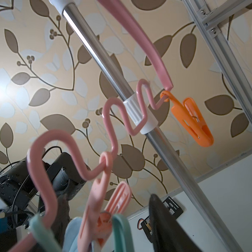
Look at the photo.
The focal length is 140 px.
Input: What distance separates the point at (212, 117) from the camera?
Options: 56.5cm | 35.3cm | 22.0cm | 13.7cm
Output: 56.5cm
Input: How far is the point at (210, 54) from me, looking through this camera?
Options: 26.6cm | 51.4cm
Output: 51.4cm
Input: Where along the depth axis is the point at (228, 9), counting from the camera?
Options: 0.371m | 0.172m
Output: 0.371m
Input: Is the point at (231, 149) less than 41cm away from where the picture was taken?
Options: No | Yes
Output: No
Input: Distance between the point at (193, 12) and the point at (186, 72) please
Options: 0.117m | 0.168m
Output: 0.168m
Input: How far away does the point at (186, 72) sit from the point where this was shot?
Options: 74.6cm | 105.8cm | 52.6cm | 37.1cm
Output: 52.6cm
